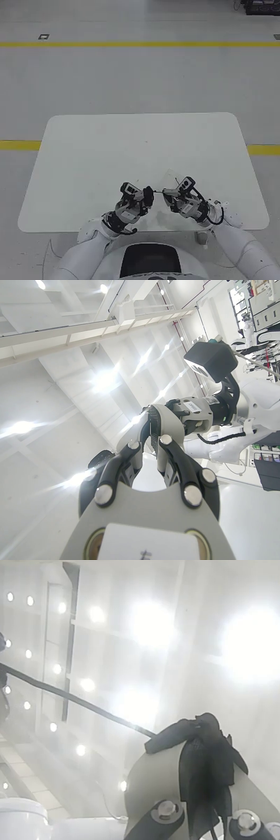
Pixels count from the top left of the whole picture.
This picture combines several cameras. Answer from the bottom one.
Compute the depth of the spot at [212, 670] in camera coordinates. From the lens, the spot at [212, 670] is about 475.0 cm away.
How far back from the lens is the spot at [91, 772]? The camera is separated from the spot at [91, 772] by 633.5 cm.
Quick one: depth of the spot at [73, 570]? The spot at [73, 570] appears at a camera distance of 675.4 cm.
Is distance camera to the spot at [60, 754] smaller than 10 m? yes
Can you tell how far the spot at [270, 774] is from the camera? The z-distance from the camera to the spot at [270, 774] is 413.5 cm.
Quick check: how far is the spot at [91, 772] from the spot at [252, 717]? The straight-line distance between the spot at [91, 772] and the spot at [252, 717] is 377.8 cm.
